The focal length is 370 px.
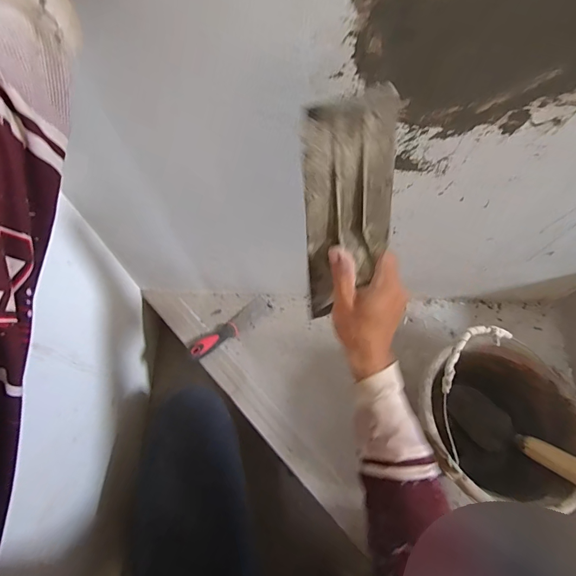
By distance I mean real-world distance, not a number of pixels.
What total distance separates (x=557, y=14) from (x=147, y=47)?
0.403m

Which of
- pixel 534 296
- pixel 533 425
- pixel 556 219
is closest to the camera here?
pixel 556 219

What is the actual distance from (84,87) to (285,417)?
1.989 ft

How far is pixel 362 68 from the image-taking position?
347 millimetres

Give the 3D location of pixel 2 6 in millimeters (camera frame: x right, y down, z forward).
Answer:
(-175, -172, 228)

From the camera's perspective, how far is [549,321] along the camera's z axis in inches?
31.16

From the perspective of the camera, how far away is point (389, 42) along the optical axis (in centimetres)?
32.4

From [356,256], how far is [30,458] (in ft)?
1.613

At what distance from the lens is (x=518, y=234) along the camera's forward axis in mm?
589

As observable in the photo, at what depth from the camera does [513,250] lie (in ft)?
2.059

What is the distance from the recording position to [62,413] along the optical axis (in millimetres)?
544

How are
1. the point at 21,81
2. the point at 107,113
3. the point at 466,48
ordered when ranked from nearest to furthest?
the point at 21,81
the point at 466,48
the point at 107,113

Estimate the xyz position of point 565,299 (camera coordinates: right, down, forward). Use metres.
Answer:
(0.575, 0.024, 0.771)

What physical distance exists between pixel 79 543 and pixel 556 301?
0.989 m

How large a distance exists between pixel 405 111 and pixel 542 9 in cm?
12.7

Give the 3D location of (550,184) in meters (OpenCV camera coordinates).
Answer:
(0.339, -0.134, 0.483)

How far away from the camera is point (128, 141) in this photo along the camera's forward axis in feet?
1.685

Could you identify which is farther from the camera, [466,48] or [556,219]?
[556,219]

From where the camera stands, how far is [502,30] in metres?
0.314

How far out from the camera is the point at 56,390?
531mm

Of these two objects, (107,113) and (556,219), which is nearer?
(107,113)

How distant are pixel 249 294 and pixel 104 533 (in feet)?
1.668
